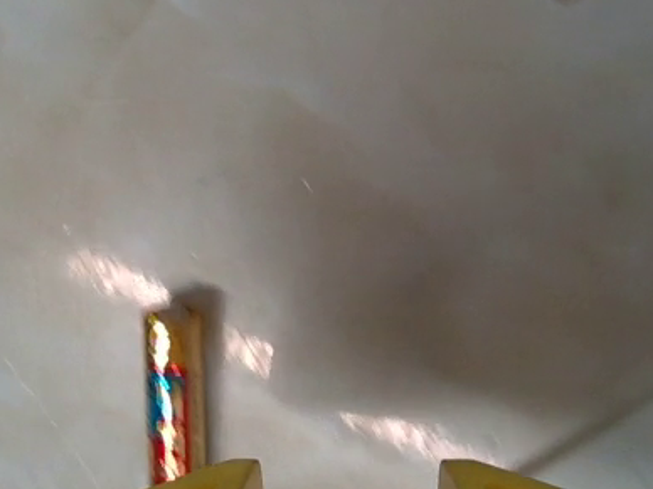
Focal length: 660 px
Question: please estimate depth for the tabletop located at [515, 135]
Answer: Maybe 0.10 meters.

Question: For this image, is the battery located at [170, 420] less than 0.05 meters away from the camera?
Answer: No

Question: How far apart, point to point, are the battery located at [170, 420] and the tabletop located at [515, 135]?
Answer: Roughly 0.07 meters in a straight line.

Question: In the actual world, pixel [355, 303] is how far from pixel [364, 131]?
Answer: My estimate is 0.03 meters.

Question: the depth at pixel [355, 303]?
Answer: Roughly 0.11 meters from the viewpoint.

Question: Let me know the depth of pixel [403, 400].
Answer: About 0.11 meters.

